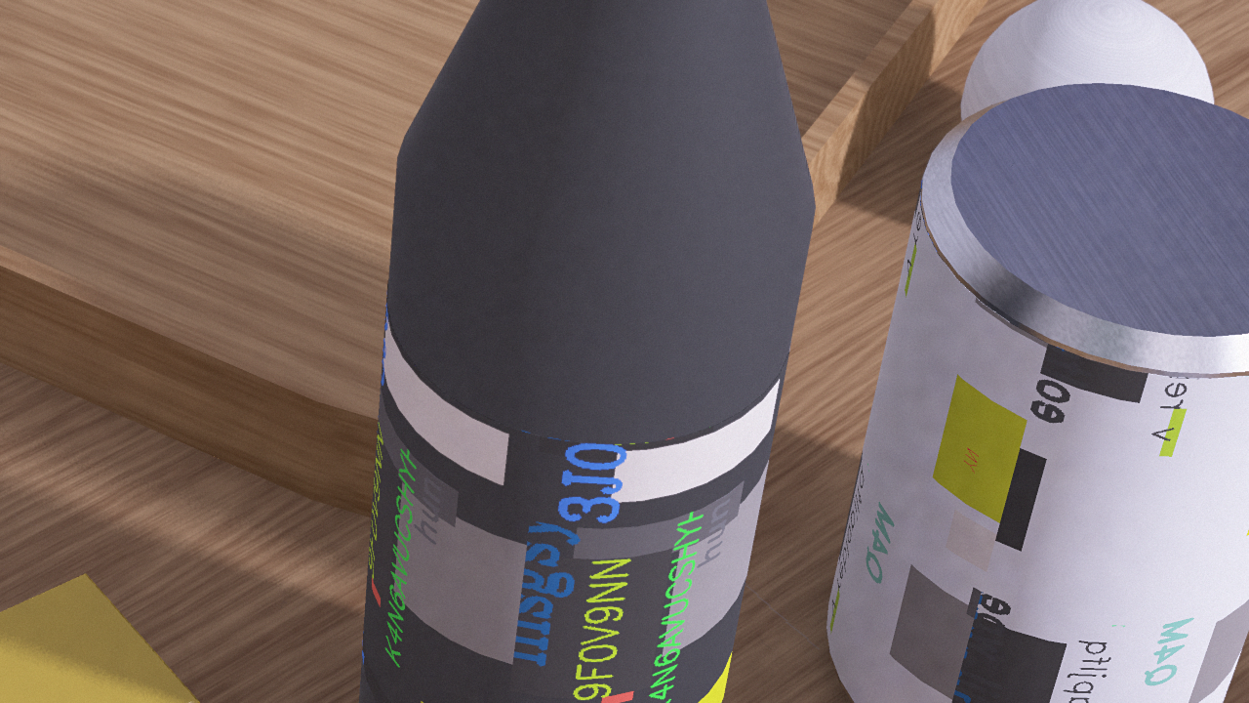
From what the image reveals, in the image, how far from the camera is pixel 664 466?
0.41 meters

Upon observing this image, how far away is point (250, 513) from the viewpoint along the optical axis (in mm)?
551

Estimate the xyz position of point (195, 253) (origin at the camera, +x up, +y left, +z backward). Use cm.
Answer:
(2.0, 8.9, -60.2)

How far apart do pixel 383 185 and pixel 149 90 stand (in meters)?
0.06

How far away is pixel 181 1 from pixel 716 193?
309 millimetres

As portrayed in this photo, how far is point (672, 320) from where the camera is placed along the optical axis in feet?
1.29

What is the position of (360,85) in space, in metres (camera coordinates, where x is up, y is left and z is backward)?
(0.060, 0.059, -0.652)

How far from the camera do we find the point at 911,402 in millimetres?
481

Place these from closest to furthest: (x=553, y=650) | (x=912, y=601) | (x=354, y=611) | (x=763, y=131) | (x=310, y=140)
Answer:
(x=763, y=131), (x=553, y=650), (x=912, y=601), (x=354, y=611), (x=310, y=140)

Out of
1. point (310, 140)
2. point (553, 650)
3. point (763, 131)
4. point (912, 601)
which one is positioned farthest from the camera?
point (310, 140)

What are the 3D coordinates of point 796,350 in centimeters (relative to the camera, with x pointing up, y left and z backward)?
(0.0, -3.6, -60.4)

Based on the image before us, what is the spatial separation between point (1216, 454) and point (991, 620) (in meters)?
0.05

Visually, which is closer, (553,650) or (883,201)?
(553,650)

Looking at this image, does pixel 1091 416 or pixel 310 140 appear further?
pixel 310 140

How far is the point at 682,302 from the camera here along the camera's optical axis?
0.39 meters

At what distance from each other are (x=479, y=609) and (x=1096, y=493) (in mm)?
103

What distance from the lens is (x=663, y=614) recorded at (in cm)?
43.3

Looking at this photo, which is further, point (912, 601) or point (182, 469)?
point (182, 469)

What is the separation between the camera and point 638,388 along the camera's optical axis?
0.40 m

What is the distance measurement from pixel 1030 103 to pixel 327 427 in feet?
0.48

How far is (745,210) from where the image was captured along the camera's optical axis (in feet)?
1.29

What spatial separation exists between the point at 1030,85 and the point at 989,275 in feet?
0.54

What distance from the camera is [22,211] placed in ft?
1.99
